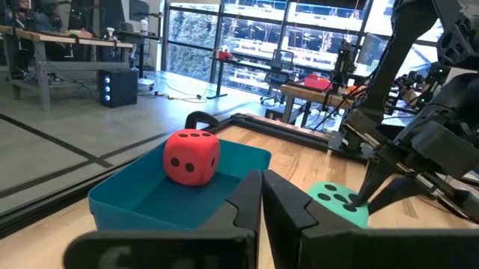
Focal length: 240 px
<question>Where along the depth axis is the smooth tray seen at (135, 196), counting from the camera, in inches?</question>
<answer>13.9 inches</answer>
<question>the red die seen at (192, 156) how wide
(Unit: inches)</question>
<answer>3.8 inches</answer>
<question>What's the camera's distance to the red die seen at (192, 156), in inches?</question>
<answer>15.6 inches</answer>
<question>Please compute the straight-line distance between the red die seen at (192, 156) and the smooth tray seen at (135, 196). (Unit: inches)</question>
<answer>4.0 inches</answer>
